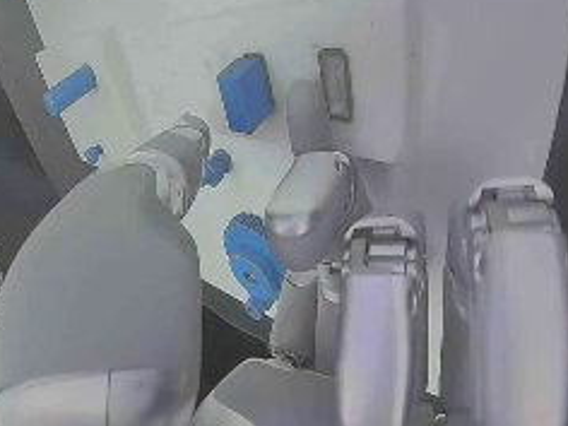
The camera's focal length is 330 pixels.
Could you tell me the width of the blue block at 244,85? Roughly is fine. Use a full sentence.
The real-world width of the blue block at 244,85 is close to 2cm.
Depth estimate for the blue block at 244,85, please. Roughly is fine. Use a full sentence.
Relative to the camera, the blue block at 244,85 sits at a depth of 12cm.
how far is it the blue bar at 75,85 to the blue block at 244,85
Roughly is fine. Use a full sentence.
The estimated distance from the blue block at 244,85 to the blue bar at 75,85 is 15cm.
